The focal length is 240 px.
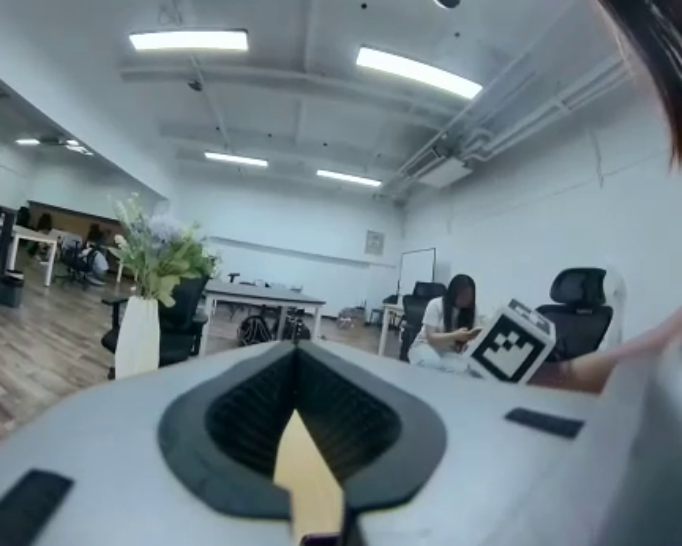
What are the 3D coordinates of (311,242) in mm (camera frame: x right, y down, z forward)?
(-644, -684, 5293)

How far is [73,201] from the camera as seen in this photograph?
134.95 inches

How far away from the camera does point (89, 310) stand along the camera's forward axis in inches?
79.21

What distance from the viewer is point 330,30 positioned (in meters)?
1.814

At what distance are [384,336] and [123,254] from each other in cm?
329.9

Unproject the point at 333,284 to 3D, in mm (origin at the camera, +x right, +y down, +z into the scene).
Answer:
(-155, 274, 5511)

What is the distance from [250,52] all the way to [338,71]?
46.39 inches

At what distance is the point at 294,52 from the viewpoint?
2095 millimetres

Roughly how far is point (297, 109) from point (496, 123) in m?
2.969

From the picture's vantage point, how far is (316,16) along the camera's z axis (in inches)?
62.11

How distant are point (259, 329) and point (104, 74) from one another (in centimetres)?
416.5

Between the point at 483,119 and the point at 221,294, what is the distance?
12.149 feet

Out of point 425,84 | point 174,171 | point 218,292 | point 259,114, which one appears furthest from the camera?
point 174,171

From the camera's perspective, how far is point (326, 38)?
1920 mm

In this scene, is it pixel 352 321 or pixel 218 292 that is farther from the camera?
pixel 352 321

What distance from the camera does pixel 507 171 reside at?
9.706 feet

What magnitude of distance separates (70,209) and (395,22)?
24.987 feet

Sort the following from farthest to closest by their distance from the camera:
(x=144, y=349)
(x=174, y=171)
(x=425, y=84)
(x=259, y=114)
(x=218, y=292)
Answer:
1. (x=174, y=171)
2. (x=259, y=114)
3. (x=425, y=84)
4. (x=218, y=292)
5. (x=144, y=349)

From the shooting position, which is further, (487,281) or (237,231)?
(237,231)

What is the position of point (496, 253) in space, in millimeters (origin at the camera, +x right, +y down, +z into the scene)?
(2167, -205, 3151)

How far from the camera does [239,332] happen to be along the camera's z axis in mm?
2698

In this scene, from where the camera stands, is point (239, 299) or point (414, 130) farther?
point (414, 130)

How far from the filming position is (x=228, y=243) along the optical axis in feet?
16.168
